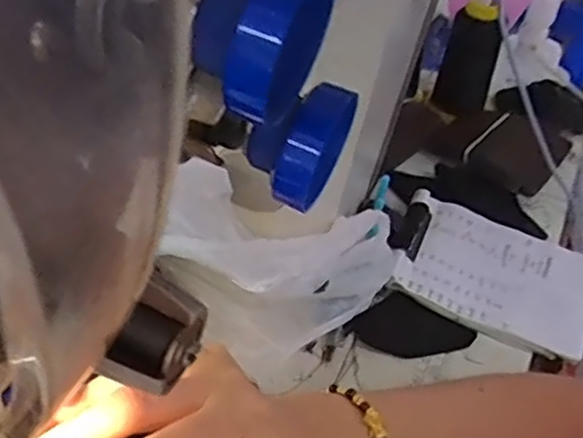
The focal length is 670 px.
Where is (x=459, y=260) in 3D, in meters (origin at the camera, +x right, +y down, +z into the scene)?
(0.128, 0.032, 0.535)

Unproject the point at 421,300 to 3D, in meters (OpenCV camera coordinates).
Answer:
(0.095, 0.060, 0.511)

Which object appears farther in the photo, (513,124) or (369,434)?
(513,124)

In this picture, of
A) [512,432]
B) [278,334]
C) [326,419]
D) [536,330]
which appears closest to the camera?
[326,419]

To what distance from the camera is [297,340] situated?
455 mm

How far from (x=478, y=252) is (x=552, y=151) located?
0.125m

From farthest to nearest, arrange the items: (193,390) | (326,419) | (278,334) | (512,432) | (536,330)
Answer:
(536,330)
(278,334)
(512,432)
(326,419)
(193,390)

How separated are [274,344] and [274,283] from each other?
59 mm

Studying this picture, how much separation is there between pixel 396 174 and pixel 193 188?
0.276 metres

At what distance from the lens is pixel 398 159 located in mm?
625

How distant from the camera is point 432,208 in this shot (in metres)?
0.563

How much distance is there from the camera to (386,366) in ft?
1.574

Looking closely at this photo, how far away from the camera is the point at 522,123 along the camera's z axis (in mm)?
599

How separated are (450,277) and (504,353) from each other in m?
0.066

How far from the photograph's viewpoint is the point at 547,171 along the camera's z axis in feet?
1.937

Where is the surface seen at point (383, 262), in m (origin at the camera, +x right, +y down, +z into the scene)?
(0.064, 0.031, 0.487)

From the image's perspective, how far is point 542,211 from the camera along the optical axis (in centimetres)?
58.6

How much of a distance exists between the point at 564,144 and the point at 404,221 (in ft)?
0.581

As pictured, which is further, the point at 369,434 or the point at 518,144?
the point at 518,144

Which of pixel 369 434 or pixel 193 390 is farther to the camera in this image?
pixel 369 434

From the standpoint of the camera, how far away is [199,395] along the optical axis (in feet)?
0.758

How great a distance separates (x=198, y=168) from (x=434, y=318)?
0.748ft

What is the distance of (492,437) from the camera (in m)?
0.357
